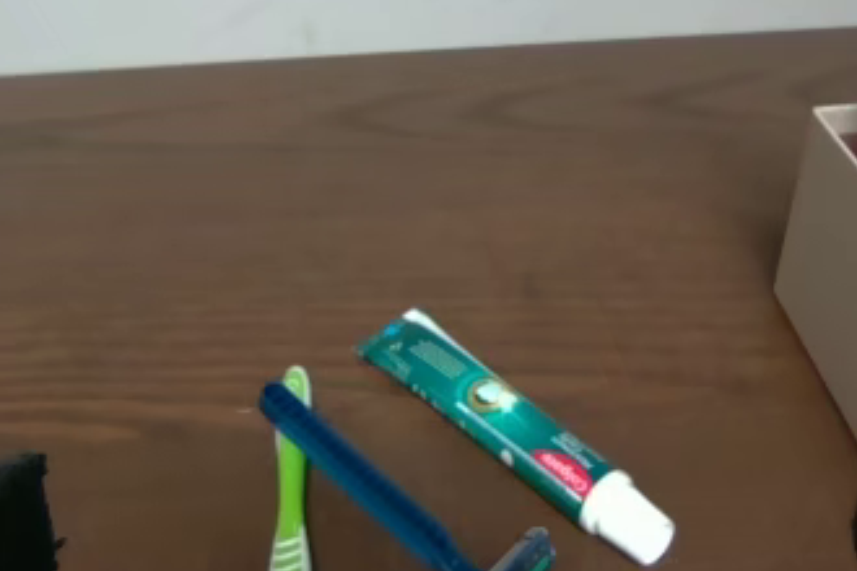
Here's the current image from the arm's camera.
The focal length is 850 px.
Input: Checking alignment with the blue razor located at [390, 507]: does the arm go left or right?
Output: Left.
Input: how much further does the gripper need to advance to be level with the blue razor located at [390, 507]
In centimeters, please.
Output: Approx. 12.9 cm.
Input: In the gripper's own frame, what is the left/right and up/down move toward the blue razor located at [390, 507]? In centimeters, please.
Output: Left: 1.5 cm and down: 14.0 cm.
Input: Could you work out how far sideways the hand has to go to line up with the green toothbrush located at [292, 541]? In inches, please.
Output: Left: 1.7 in.
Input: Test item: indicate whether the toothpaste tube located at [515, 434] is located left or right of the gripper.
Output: Right.
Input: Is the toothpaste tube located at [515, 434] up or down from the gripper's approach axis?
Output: Down.
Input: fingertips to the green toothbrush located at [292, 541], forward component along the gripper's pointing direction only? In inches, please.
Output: Approx. 4.5 in.
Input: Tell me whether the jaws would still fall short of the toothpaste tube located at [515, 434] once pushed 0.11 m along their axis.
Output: Yes.
